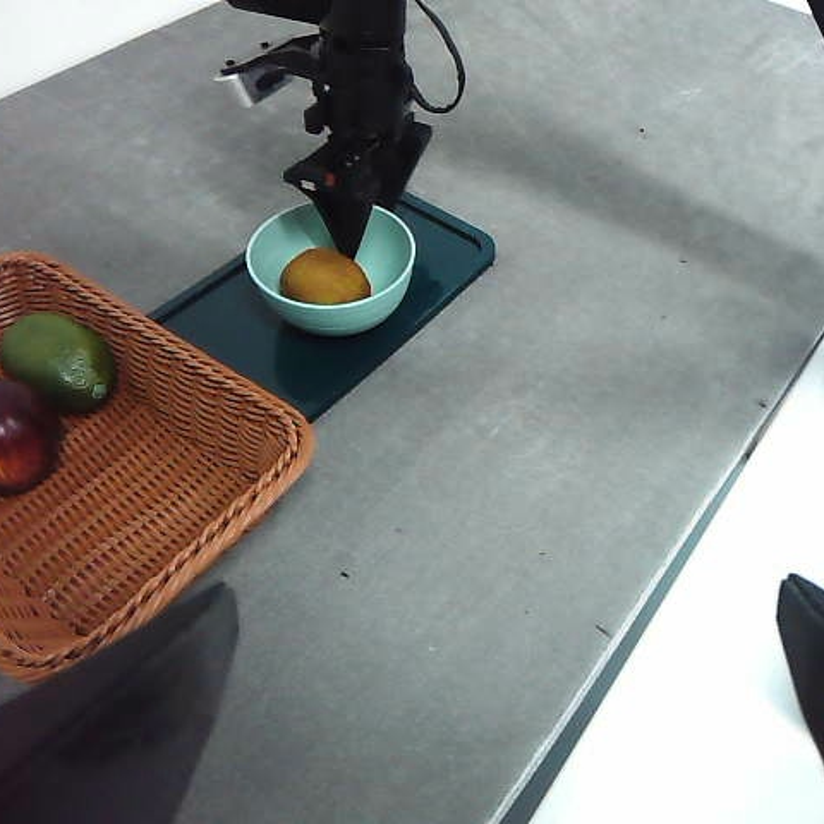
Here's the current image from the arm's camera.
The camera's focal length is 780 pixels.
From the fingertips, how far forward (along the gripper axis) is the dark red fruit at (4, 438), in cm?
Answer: 31.3 centimeters
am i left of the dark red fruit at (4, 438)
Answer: nope
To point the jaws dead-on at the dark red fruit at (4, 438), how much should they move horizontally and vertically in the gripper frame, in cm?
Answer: left by 29.3 centimeters, down by 10.1 centimeters
